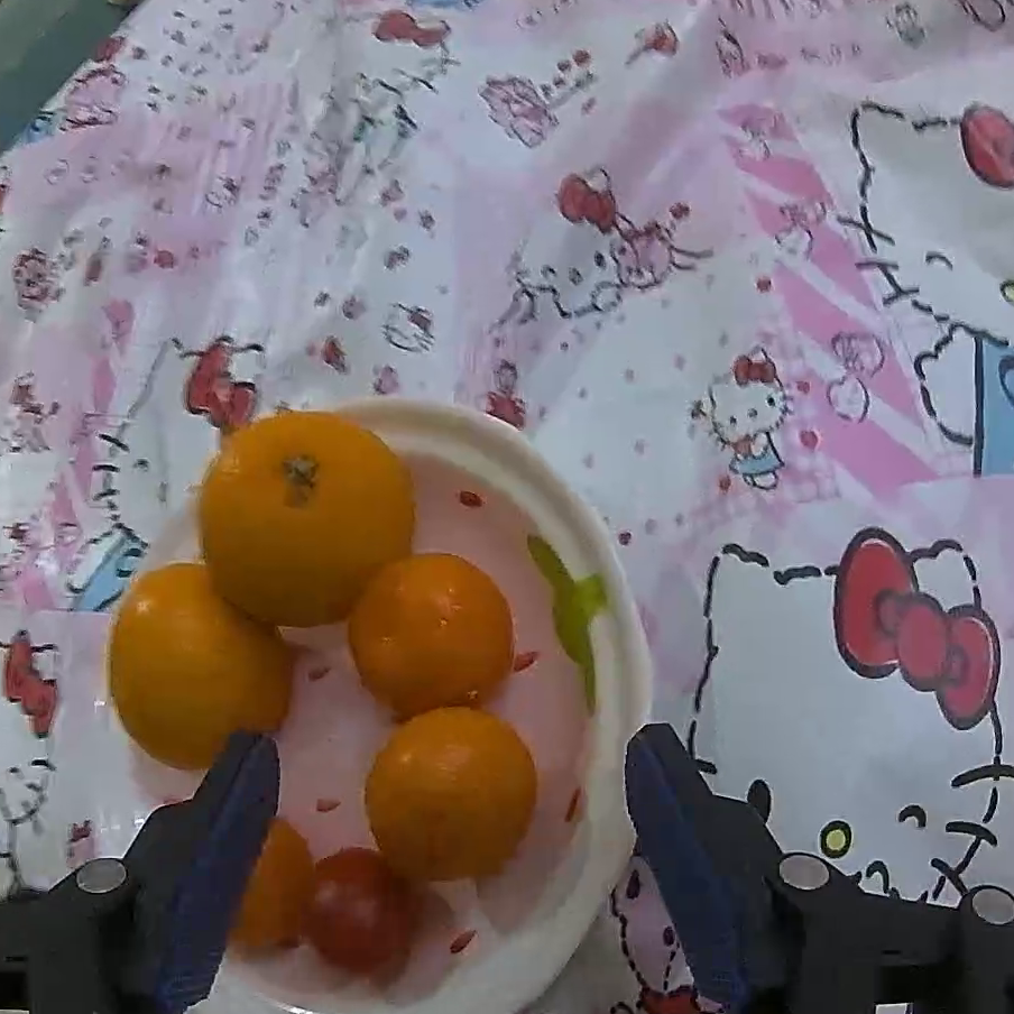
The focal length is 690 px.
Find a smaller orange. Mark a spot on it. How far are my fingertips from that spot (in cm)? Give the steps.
Where the fingertips would meet: pixel (456, 755), depth ≈ 12.9 cm
Smaller orange: pixel (432, 639), depth ≈ 16.4 cm
Ahead = object depth - fingertip depth = 16.4 - 12.9 = 3.5 cm
Right of the fingertips ≈ -0.6 cm
Down from the fingertips ≈ -1.9 cm
Straight-line distance = √(ahead² + right² + down²) = √(3.5² + (-0.6)² + (-1.9)²) = 4.0 cm
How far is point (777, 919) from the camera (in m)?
0.07
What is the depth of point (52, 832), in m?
0.24
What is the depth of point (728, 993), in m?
0.06
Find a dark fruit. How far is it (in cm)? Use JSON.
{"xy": [363, 913], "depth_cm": 15.6}
